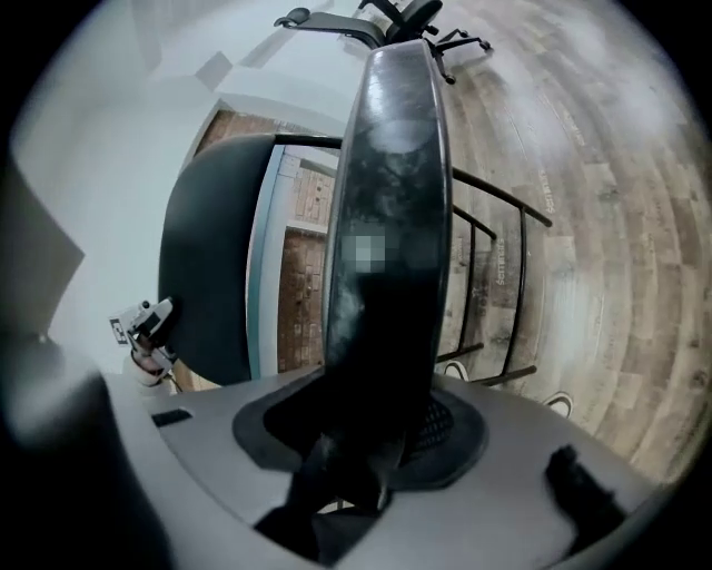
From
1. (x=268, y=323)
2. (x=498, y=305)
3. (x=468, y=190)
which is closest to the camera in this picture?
(x=268, y=323)

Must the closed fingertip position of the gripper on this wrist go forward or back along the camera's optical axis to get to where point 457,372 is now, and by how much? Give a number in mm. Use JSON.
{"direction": "forward", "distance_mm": 504}

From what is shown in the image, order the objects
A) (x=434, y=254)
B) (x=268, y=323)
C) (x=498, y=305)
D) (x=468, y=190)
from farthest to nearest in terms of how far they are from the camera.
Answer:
(x=468, y=190) > (x=498, y=305) > (x=268, y=323) > (x=434, y=254)

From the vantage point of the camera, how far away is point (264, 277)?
1.402ft

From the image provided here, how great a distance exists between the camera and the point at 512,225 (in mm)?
495

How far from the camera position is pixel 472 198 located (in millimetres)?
641

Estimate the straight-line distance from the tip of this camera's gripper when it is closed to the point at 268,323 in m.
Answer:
0.425

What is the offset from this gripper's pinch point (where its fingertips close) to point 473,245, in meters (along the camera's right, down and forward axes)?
(0.436, -0.201, 0.453)

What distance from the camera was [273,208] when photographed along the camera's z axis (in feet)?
1.355

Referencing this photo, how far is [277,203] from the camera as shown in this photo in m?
0.417

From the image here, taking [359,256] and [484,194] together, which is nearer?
[359,256]

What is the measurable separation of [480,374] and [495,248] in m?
0.516

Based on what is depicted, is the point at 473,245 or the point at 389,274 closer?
the point at 389,274

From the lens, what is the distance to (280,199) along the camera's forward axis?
1.379 feet

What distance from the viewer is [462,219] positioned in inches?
27.15

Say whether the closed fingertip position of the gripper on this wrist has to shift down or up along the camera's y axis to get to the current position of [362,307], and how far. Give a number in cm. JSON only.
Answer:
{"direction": "up", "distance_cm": 4.4}

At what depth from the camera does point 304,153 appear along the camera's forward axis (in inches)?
16.44

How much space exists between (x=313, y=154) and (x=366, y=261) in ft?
1.809

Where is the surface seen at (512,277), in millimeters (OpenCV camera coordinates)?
(564, -26, 497)

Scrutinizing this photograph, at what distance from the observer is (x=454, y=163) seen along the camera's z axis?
0.711 metres

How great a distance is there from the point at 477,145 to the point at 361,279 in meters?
1.039

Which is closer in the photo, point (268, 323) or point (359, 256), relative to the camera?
point (359, 256)

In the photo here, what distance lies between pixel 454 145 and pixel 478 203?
1.383 feet

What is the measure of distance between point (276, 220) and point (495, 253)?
2.568ft

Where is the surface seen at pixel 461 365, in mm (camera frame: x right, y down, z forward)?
(430, 345, 613)

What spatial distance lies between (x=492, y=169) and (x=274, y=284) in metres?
0.975

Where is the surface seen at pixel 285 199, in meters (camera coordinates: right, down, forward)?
(-0.213, -0.242, 0.428)
